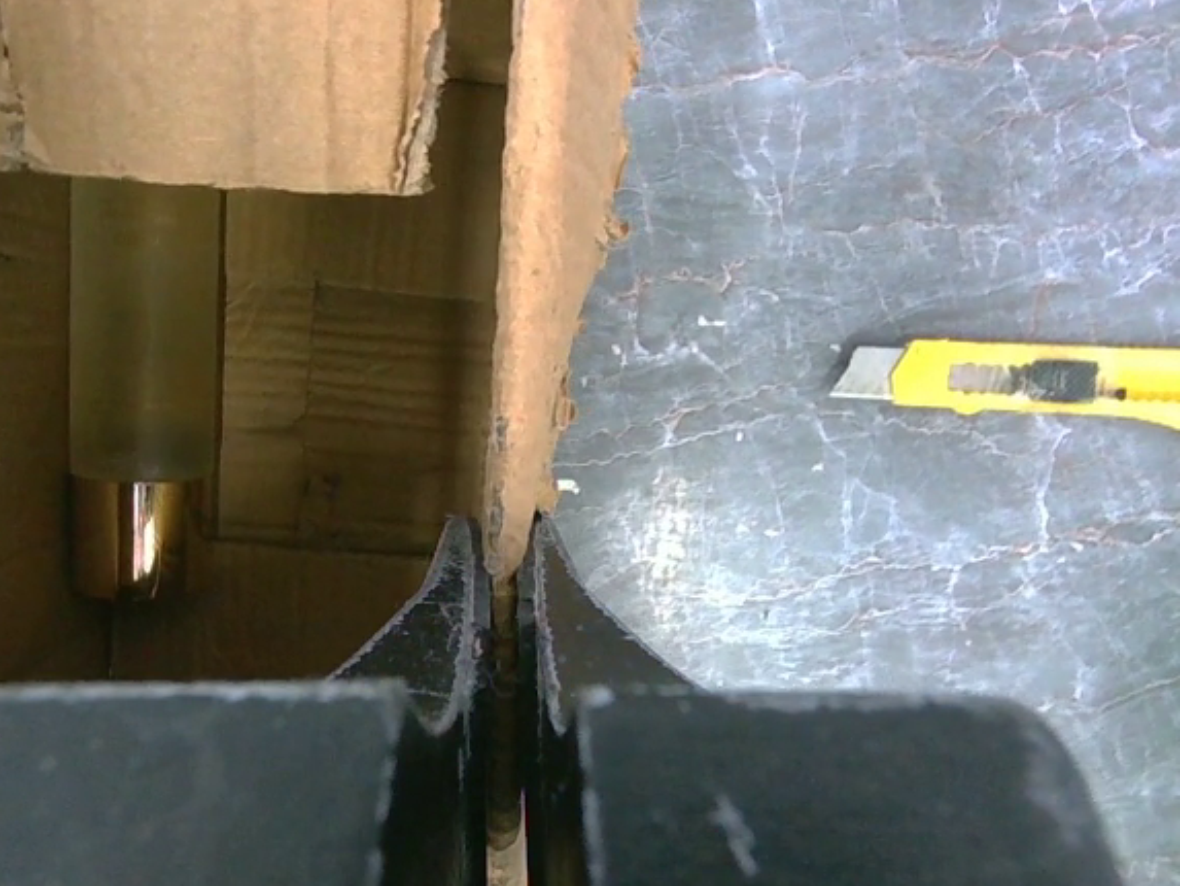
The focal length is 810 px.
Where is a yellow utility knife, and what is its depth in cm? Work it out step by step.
Pixel: (966, 378)
Edges: (1005, 410), (1008, 344)
Apparent span = sqrt((1008 - 1005)^2 + (410 - 344)^2) = 66 px
Real span ≈ 2.2 cm
Depth = focal length * real span / apparent span = 810 * 2.2 / 66 = 27.0 cm
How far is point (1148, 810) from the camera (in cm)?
29.4
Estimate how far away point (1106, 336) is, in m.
0.276
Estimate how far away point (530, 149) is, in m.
0.109
